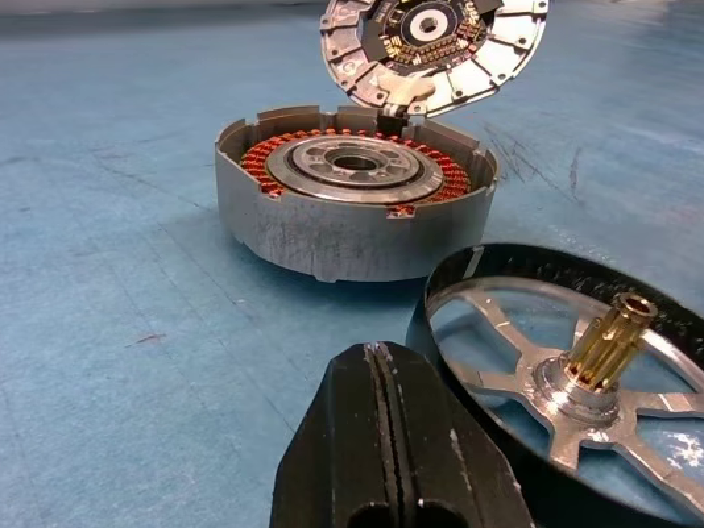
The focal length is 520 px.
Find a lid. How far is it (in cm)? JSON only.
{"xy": [418, 44], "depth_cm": 21.6}
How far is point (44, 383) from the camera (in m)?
0.13
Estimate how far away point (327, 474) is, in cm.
6.4
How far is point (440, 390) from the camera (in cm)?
7.6
